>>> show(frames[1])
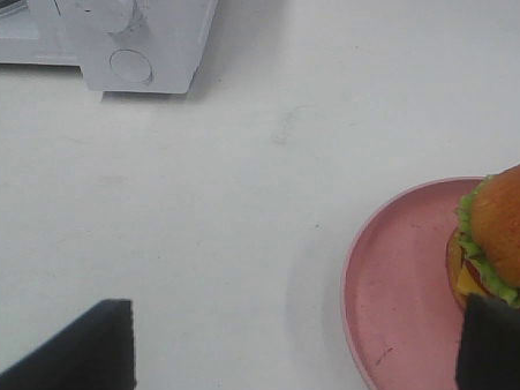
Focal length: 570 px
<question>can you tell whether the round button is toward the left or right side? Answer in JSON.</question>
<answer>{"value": "left"}</answer>
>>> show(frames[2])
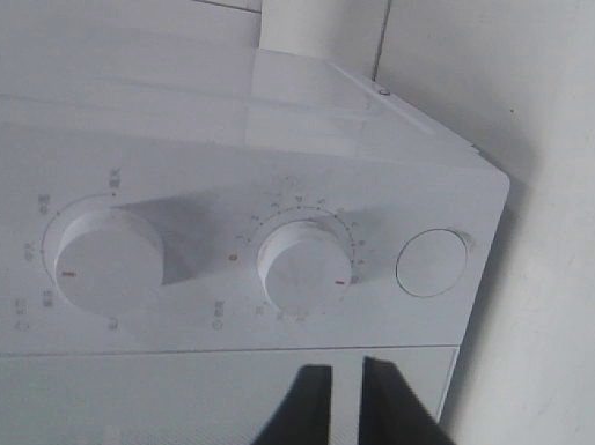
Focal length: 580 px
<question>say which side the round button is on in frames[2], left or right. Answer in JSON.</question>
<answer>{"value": "right"}</answer>
